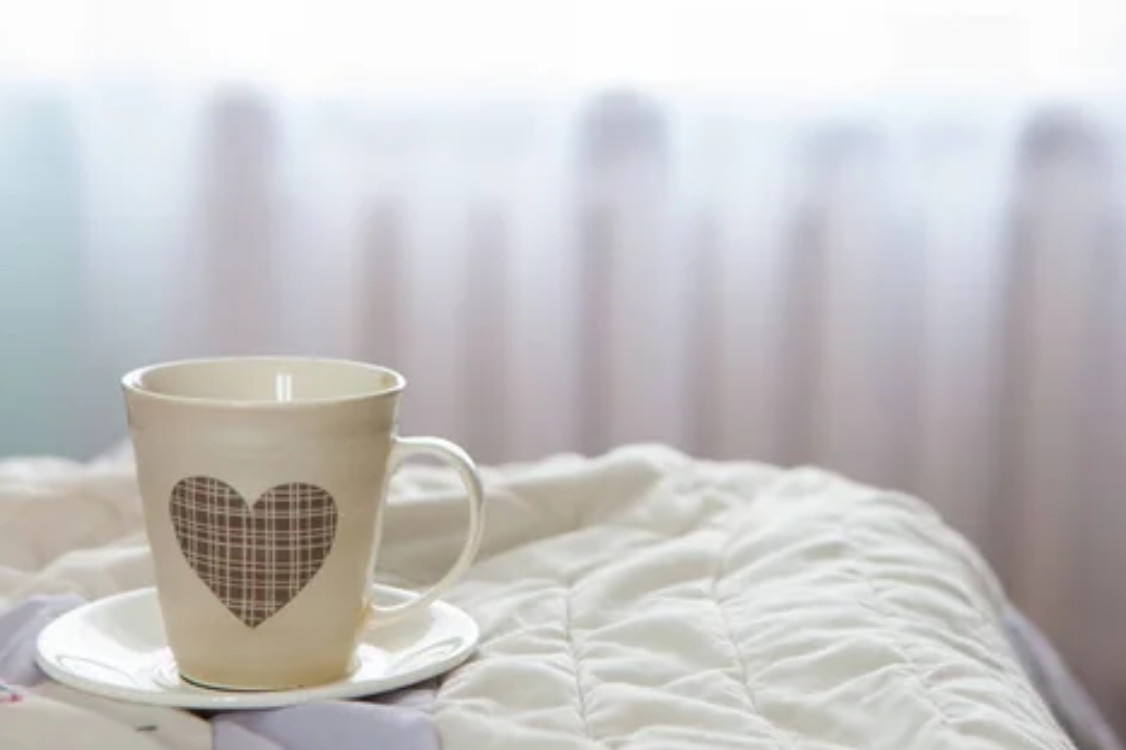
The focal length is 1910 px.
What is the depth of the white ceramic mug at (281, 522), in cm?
74.2
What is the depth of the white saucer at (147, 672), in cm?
78.0
